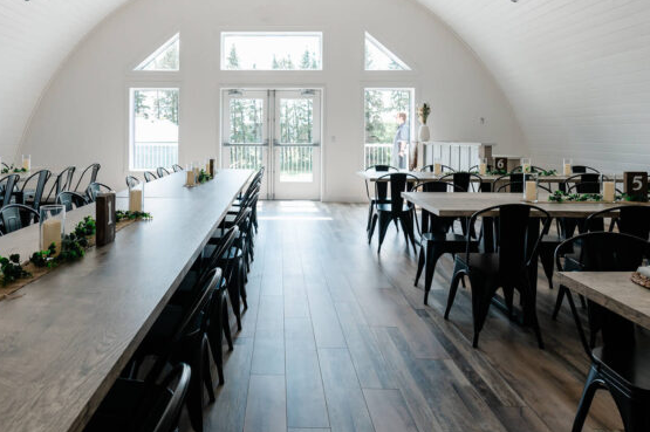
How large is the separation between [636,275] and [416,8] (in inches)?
321

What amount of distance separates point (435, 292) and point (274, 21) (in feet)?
21.0

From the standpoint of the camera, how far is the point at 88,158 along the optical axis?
8949mm

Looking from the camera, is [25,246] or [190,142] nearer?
[25,246]

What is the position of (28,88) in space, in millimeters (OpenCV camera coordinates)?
(-4672, -2010, 8204)

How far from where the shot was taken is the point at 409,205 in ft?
18.7

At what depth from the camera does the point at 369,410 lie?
2.42 metres

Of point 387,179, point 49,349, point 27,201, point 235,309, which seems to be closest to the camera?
point 49,349

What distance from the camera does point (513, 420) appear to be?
2356mm

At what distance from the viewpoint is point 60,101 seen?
882 cm

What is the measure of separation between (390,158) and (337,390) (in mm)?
7267

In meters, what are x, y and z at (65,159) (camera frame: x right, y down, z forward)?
(-4.43, -0.96, 8.98)

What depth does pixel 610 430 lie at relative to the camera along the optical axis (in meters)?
2.31

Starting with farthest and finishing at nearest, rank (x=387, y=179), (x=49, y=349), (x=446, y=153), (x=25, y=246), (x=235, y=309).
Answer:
1. (x=446, y=153)
2. (x=387, y=179)
3. (x=235, y=309)
4. (x=25, y=246)
5. (x=49, y=349)

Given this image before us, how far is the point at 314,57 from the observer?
30.4 ft

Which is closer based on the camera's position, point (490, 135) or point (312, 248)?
point (312, 248)

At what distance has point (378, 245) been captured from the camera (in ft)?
18.3

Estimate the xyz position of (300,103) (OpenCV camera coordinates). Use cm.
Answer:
(-45, -195, 933)

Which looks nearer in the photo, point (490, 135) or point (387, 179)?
point (387, 179)

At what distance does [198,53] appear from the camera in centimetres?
895

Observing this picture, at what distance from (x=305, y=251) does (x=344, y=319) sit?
205 centimetres

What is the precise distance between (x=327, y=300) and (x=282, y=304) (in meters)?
0.33

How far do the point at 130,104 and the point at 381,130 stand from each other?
4.29 meters
